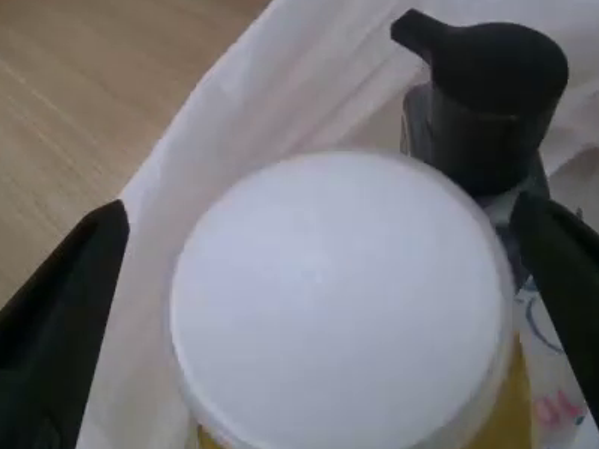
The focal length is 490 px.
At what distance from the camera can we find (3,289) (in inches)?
10.84

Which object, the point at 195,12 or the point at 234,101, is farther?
the point at 195,12

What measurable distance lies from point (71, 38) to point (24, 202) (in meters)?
0.174

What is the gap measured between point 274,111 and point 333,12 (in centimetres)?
4.3

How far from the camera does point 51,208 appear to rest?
0.997ft

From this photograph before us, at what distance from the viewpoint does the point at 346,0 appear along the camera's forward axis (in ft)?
0.595

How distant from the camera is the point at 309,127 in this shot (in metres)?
0.183

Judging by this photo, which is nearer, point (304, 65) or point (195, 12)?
point (304, 65)

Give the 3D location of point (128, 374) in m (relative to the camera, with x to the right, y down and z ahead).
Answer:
(-0.075, 0.066, 0.208)

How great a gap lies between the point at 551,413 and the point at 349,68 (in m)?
0.153

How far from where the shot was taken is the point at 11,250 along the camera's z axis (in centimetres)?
29.1

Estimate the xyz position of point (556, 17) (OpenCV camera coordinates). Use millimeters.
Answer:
(97, -79, 192)

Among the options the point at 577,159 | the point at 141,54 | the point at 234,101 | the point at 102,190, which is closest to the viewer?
the point at 234,101

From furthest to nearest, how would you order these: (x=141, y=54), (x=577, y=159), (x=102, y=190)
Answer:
(x=141, y=54)
(x=102, y=190)
(x=577, y=159)

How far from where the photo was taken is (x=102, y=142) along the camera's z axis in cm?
32.9

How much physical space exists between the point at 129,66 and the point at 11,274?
0.592 ft

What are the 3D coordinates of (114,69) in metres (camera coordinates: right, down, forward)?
(-0.142, -0.119, 0.372)

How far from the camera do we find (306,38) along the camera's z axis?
6.82 inches

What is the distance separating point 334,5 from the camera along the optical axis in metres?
0.178

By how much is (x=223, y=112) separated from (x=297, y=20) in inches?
1.69

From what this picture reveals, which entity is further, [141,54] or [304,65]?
[141,54]

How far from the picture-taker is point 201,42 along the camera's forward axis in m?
0.371

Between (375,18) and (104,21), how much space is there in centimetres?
31.0
